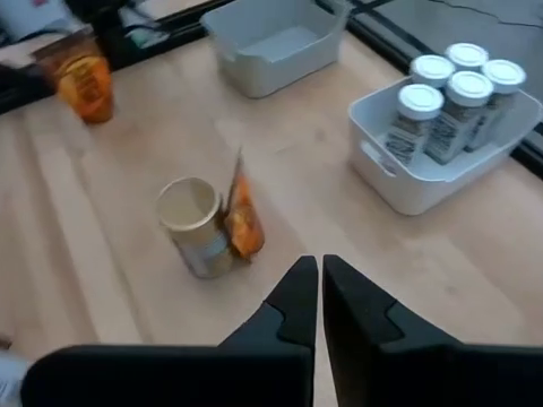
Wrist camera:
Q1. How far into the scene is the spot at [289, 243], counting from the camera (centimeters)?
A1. Around 42 centimeters.

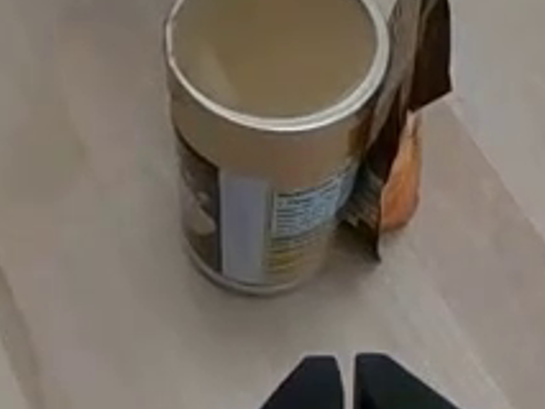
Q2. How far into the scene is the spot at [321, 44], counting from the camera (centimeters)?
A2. Around 22 centimeters.

